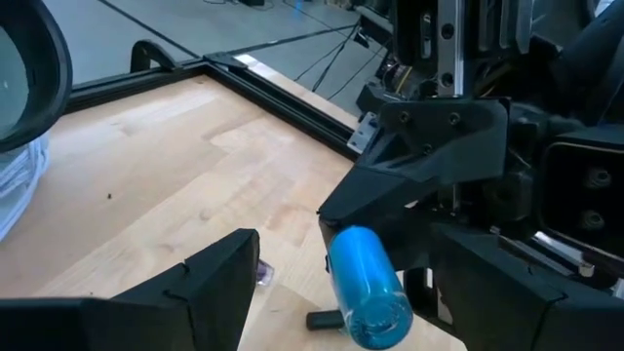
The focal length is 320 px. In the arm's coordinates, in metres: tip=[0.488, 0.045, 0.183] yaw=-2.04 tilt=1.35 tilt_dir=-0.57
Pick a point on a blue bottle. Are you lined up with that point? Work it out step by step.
Blue bottle: at (369, 287)
Where the gripper would land if lowered vertically: (343, 233)
Gap right in the picture ≈ 0.001 m
Gap up in the picture ≈ -0.028 m
Picture right, in the arm's axes = (cos(yaw), sin(yaw)) = (cos(-2.04), sin(-2.04)) = (-0.452, -0.892)
Picture up, in the arm's axes = (-sin(yaw), cos(yaw)) = (0.892, -0.452)
Move = gap right × picture right + gap up × picture up = 0.001 × (-0.452, -0.892) + (-0.028) × (0.892, -0.452) = (-0.025, 0.012) m
Target = tip + move = (0.488, 0.045) + (-0.025, 0.012) = (0.463, 0.057) m
Distance to move = √((-0.025)² + 0.012²) = 0.028 m
Lined up (within 0.02 m)? 0.028 ≥ 0.02, so no
